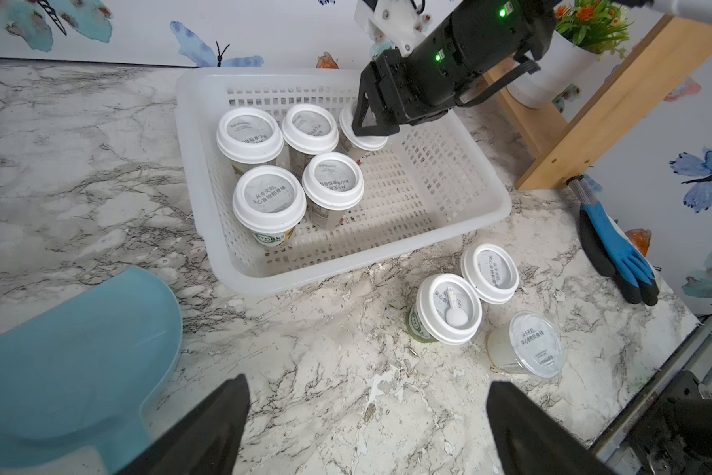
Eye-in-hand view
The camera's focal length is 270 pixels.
1. Which edge of the image, left or right, is the gripper closer to than the yogurt cup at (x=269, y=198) is?
Right.
2. Counting everything to the gripper's right as seen by the camera, is the yogurt cup one of the things counted?
No.
